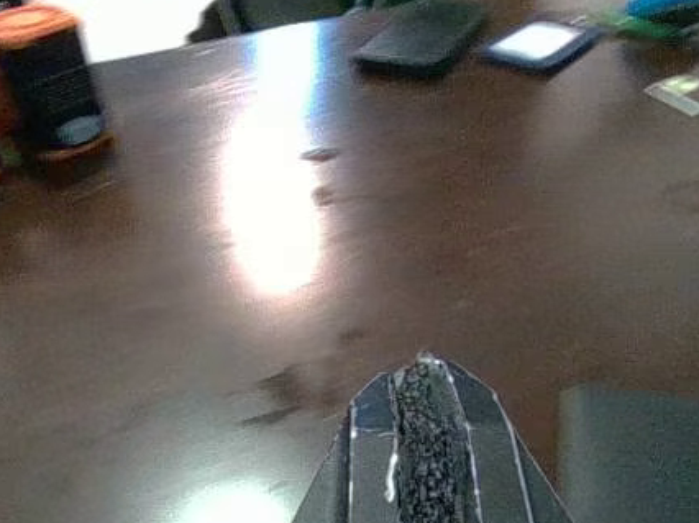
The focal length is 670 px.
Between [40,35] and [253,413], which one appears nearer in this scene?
[253,413]

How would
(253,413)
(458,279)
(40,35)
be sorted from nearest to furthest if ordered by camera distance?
(253,413)
(458,279)
(40,35)

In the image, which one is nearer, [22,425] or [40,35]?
[22,425]

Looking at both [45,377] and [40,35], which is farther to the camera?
[40,35]

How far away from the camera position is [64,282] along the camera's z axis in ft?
1.171

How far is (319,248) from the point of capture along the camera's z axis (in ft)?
1.204

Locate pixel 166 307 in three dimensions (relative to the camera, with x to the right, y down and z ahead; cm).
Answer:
(-9.2, 2.3, 33.2)

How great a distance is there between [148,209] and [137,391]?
161 millimetres

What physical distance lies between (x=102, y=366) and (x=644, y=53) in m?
0.509

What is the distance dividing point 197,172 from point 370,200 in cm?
12.4

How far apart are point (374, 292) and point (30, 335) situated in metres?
0.170

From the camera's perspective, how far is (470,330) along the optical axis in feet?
0.994

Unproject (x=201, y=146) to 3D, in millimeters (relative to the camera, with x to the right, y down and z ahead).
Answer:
(-106, -81, 481)

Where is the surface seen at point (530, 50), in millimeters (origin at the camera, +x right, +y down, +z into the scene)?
(152, -177, 576)

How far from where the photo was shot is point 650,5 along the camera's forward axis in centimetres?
57.5

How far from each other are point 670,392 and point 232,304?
20.0 cm

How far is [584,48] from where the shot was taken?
590mm

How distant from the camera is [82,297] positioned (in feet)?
1.129

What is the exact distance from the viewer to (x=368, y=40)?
0.633 m

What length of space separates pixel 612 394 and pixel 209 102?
1.297 ft

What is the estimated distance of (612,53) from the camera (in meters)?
0.582

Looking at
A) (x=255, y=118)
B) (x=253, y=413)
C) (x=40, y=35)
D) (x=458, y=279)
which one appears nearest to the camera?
(x=253, y=413)

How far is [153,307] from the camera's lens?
1.093ft
